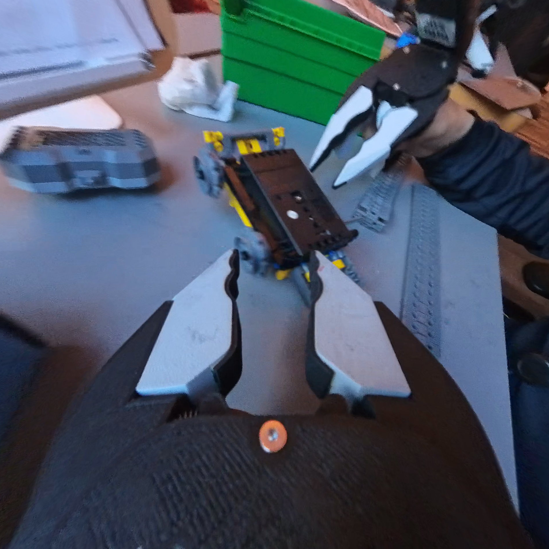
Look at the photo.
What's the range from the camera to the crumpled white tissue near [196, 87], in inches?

Around 11.7 inches.

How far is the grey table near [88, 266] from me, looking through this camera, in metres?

Around 0.177 metres.

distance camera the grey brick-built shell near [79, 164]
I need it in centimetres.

Around 18.1 centimetres.

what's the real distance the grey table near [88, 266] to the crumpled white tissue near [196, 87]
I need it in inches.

Around 10.6 inches.

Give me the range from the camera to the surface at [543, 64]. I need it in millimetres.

Around 1795 millimetres.

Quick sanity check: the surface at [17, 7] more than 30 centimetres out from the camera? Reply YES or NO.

NO.

